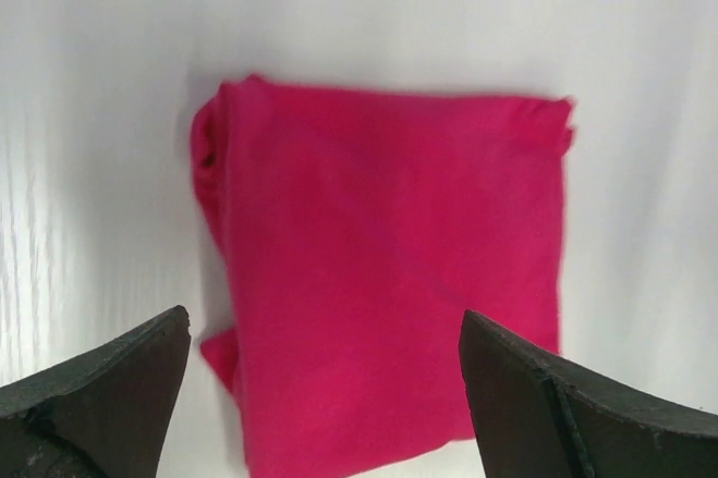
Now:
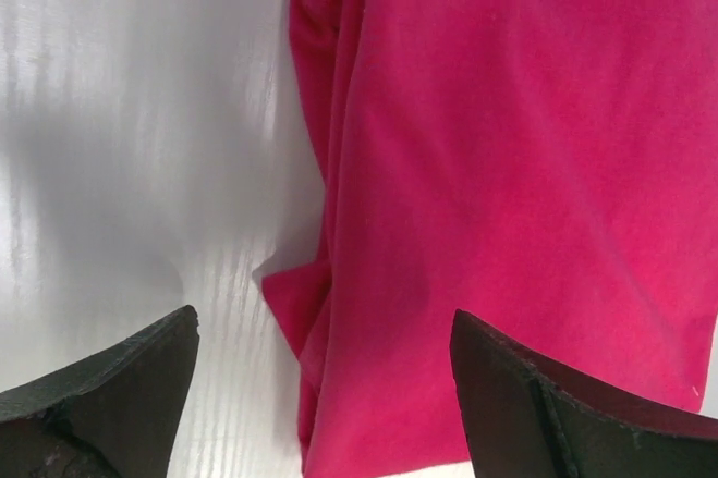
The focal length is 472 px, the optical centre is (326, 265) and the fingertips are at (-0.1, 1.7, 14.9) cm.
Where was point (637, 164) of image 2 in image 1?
[448, 233]
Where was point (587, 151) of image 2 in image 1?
[405, 232]
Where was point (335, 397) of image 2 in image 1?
[257, 422]
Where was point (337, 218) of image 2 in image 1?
[234, 282]
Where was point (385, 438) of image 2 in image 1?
[304, 454]
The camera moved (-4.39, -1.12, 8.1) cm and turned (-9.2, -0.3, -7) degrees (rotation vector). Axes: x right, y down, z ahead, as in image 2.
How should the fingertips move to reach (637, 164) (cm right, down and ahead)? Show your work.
Match in image 1: (448, 233)
Lens distortion: small
Corrected for the turn = (448, 233) rotated by (9.2, 0.3, 7) degrees = (461, 171)
Shift in x = 461 - 637 = -176 px
Pixels from centre = 461 - 326 = 135 px
Depth = (focal length · move right - pixels from centre · move ahead) / shift = (472 · (-4.39) - 135 · 8.1) / (-176) = (-2072.08 - 1093.5) / (-176) = -3165.58 / (-176) = 18.0 cm
Right of the camera = (x - centre x) · depth / focal length = (637 - 326) · 18.0 / 472 = 11.9 cm
Down from the camera = (y - centre y) · depth / focal length = (164 - 265) · 18.0 / 472 = -3.9 cm
From the fingertips = (right, down, depth) - fingertips = (11.9, -3.9, 18.0) - (-0.1, 1.7, 14.9) = (12.0, -5.6, 3.1) cm
Would closing now pinch that exact spot? no
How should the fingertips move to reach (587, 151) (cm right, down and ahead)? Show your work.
Match in image 1: (405, 232)
Lens distortion: small
Corrected for the turn = (405, 232) rotated by (9.2, 0.3, 7) degrees = (418, 165)
Shift in x = 418 - 587 = -169 px
Pixels from centre = 418 - 326 = 92 px
Depth = (focal length · move right - pixels from centre · move ahead) / shift = (472 · (-4.39) - 92 · 8.1) / (-169) = (-2072.08 - 745.2) / (-169) = -2817.28 / (-169) = 16.7 cm
Right of the camera = (x - centre x) · depth / focal length = (587 - 326) · 16.7 / 472 = 9.2 cm
Down from the camera = (y - centre y) · depth / focal length = (151 - 265) · 16.7 / 472 = -4.0 cm
From the fingertips = (right, down, depth) - fingertips = (9.2, -4.0, 16.7) - (-0.1, 1.7, 14.9) = (9.3, -5.7, 1.8) cm
Would closing now pinch that exact spot? no
